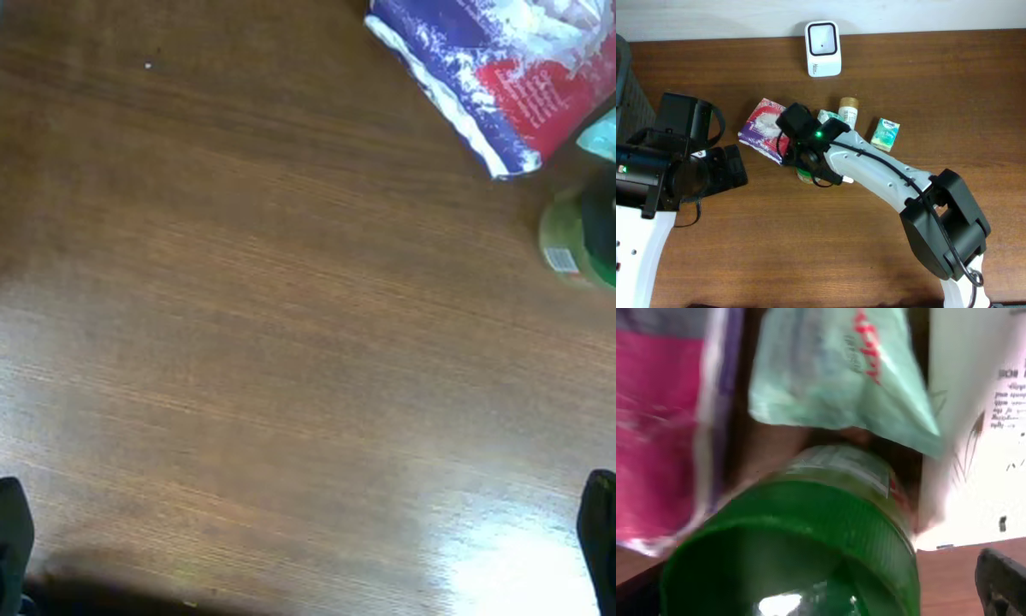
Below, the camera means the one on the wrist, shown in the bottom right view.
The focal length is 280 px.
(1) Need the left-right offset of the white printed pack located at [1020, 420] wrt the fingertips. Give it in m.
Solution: Looks like 0.056 m to the right.
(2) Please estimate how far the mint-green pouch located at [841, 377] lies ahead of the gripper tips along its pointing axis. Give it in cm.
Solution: Estimated 1.7 cm.
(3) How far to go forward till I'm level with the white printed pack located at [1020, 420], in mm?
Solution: Something like 10 mm.
